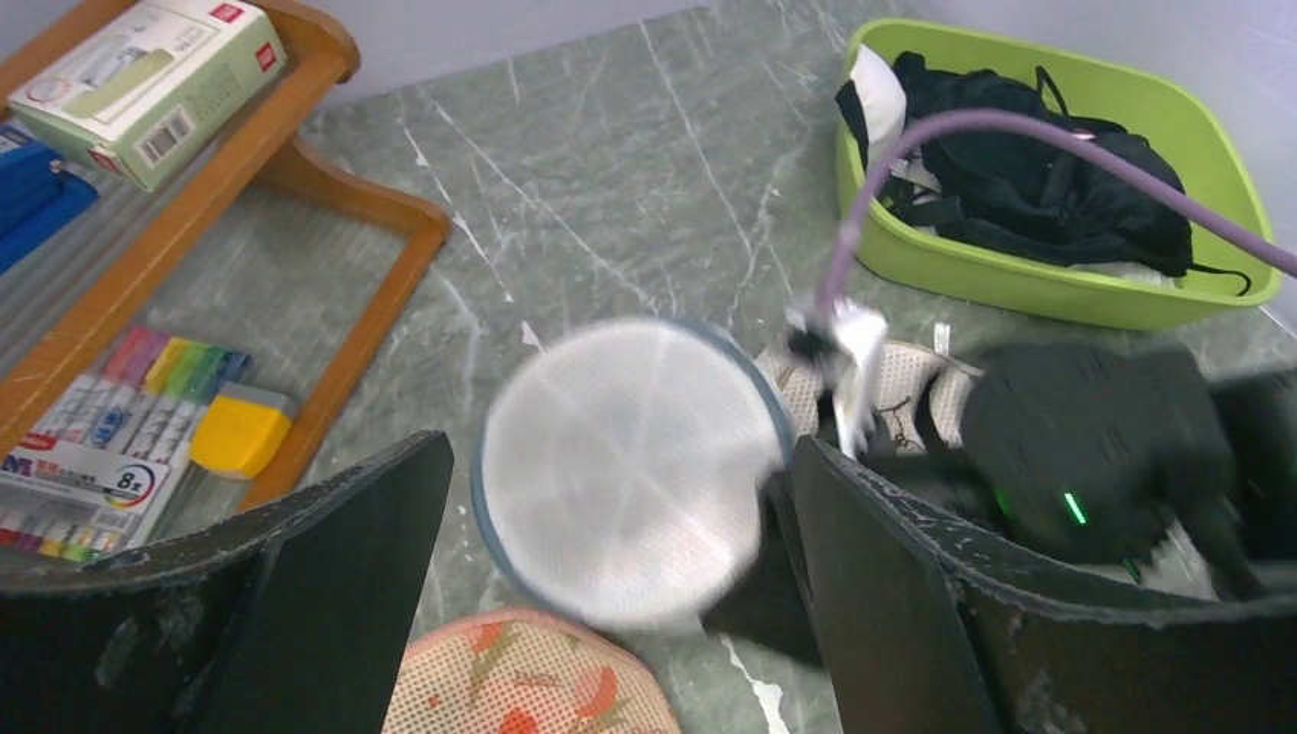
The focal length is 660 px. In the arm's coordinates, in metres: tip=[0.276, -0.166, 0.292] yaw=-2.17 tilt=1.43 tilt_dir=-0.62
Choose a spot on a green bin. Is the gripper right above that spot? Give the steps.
Green bin: at (933, 263)
Where the gripper would land: (590, 592)
Gap right in the image ≈ 0.253 m
Gap up in the image ≈ 0.272 m
Image right, in the arm's axes = (cos(yaw), sin(yaw)) = (cos(-2.17), sin(-2.17)) = (-0.564, -0.826)
Image up, in the arm's axes = (-sin(yaw), cos(yaw)) = (0.826, -0.564)
Move = gap right × image right + gap up × image up = 0.253 × (-0.564, -0.826) + 0.272 × (0.826, -0.564) = (0.082, -0.362) m
Target = tip + move = (0.276, -0.166) + (0.082, -0.362) = (0.358, -0.528) m
Length of the move = √(0.082² + (-0.362)²) = 0.371 m
Lined up (within 0.02 m)? 0.371 ≥ 0.02, so no
